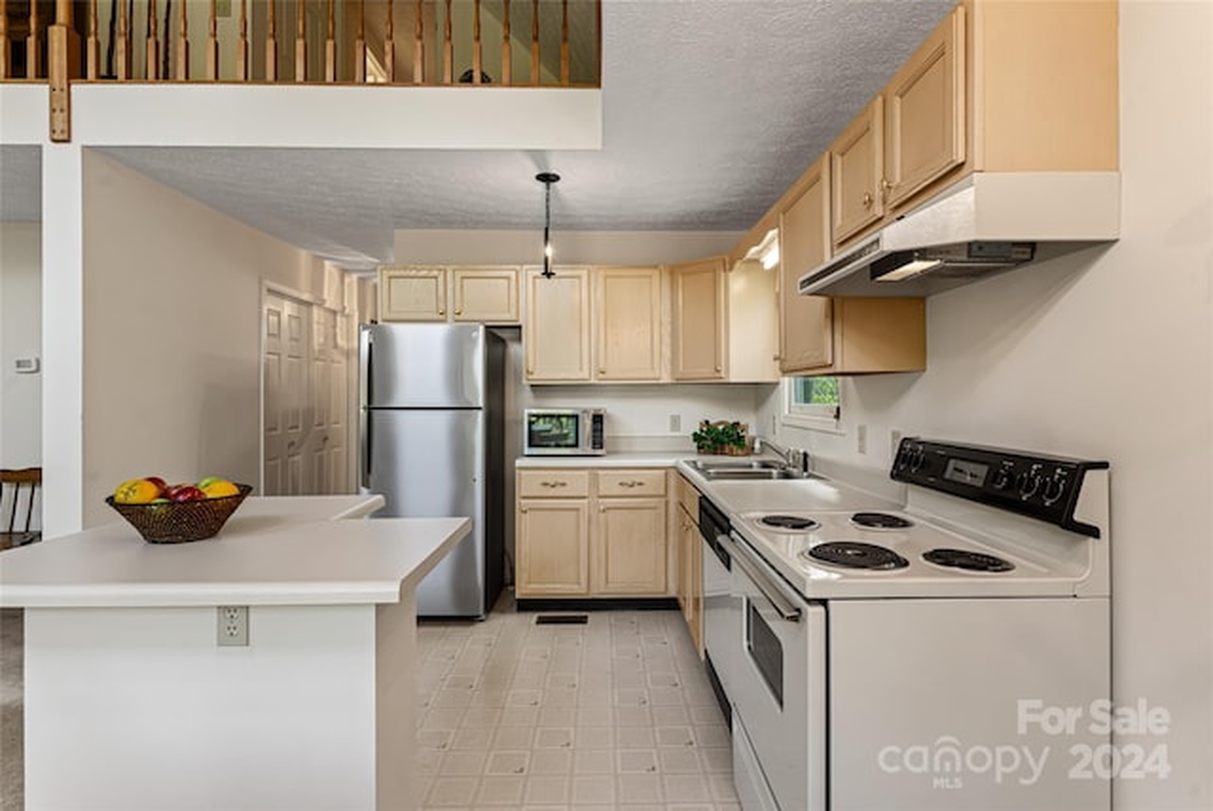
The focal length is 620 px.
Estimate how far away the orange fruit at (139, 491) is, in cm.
150.0
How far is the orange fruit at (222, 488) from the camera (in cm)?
160.6
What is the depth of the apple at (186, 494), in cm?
154.6
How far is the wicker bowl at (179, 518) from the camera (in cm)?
153.1
